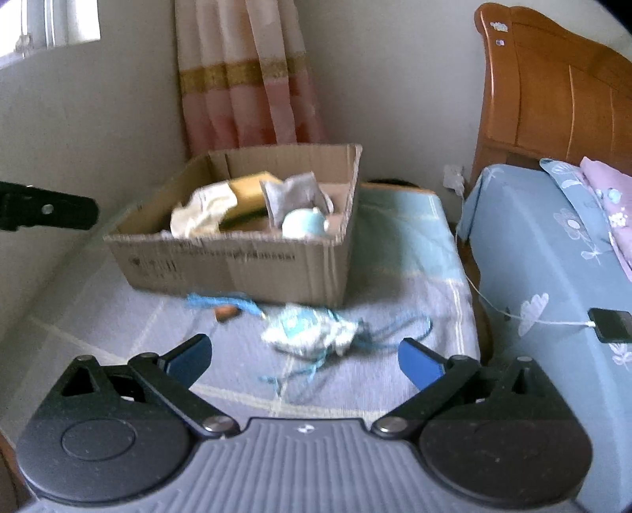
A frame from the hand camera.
(1) Would the spot at pixel (x=510, y=335) be farther from the viewpoint than the spot at pixel (x=394, y=454)?
Solution: Yes
(2) For this image, is the camera closer to the spot at pixel (x=300, y=288) or not, when compared with the grey pouch near (x=294, y=195)? (Use "absent" if it's out of view.)
Solution: Yes
(3) Camera distance of the cardboard box near (x=237, y=261)? (Use "absent" if it's out of view.)
Solution: 243 mm
